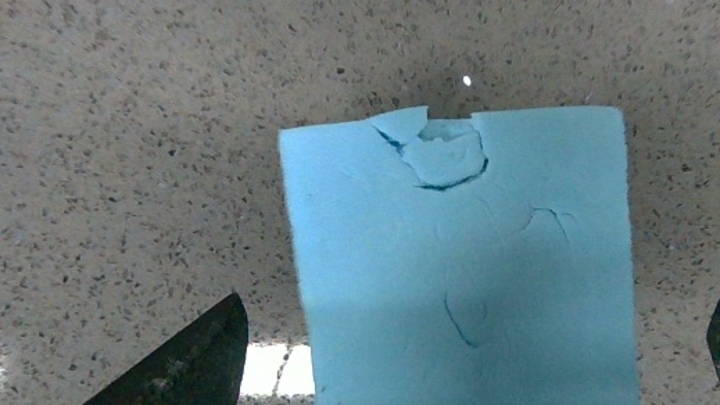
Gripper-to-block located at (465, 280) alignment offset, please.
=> 0.1in left; 0.5in up
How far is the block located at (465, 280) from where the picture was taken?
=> 3.6in
